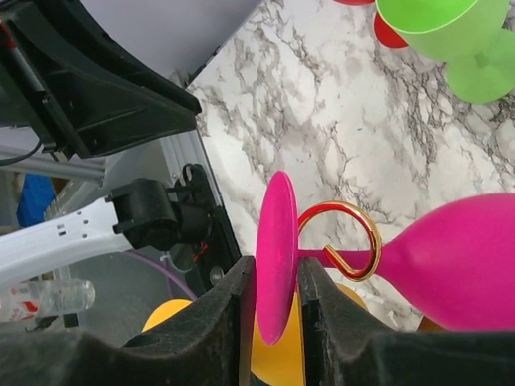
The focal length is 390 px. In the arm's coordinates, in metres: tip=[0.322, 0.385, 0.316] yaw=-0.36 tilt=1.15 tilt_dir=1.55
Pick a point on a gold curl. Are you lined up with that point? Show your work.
Gold curl: at (348, 237)
Where the gripper would land if it went straight down: (464, 268)
Offset right in the picture ≈ -0.129 m
Offset up in the picture ≈ 0.038 m
Picture right, in the arm's axes = (cos(yaw), sin(yaw)) = (cos(-0.36), sin(-0.36)) = (0.936, -0.352)
Picture up, in the arm's axes = (-sin(yaw), cos(yaw)) = (0.352, 0.936)
Move = offset right · picture right + offset up · picture up = -0.129 · (0.936, -0.352) + 0.038 · (0.352, 0.936) = (-0.107, 0.081) m
Goal = tip + move = (0.322, 0.385) + (-0.107, 0.081) = (0.215, 0.466) m
Length of the move = √((-0.107)² + 0.081²) = 0.134 m
Lined up (within 0.02 m)? 0.134 ≥ 0.02, so no
